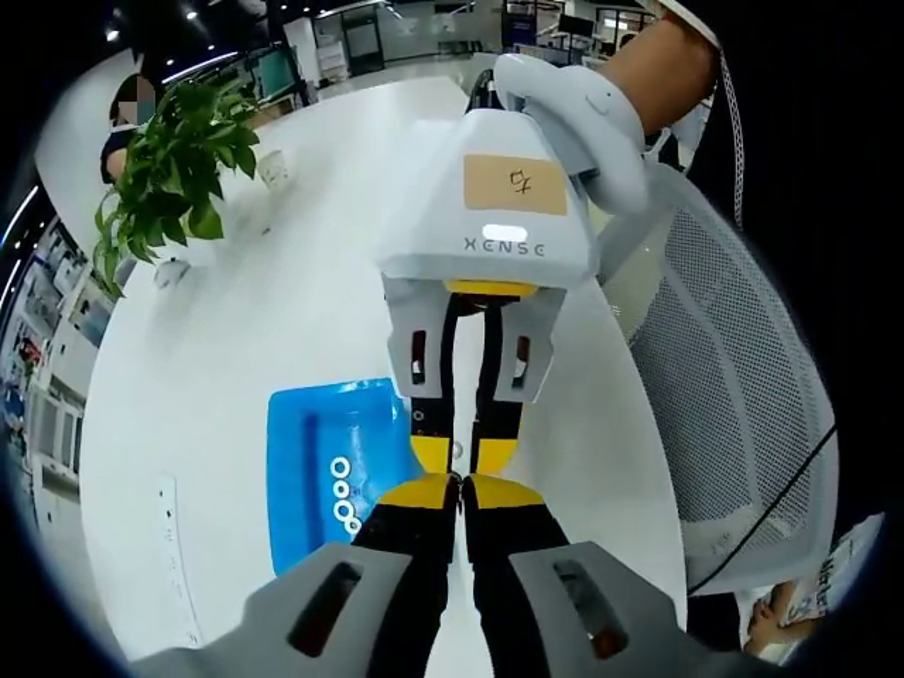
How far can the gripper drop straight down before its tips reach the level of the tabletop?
I'd estimate 5.2 inches.
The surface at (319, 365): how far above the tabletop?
Its height is 0.0 inches.
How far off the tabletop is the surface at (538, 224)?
It's 8.6 inches up.
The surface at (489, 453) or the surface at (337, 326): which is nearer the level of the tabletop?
It's the surface at (337, 326).
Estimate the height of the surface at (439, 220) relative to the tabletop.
Its height is 8.6 inches.
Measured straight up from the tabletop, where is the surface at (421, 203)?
Its height is 8.7 inches.
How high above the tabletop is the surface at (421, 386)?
It's 4.8 inches up.
